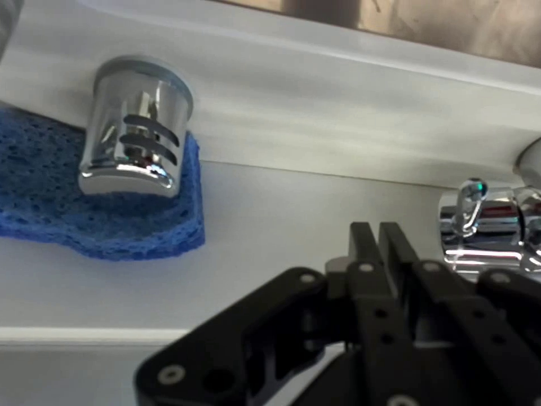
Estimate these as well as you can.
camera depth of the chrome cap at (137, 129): 170 millimetres
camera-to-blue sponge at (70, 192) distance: 193 millimetres
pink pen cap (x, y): Not in the image
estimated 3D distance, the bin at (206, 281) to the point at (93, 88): Bin not found
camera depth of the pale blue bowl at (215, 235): Not found
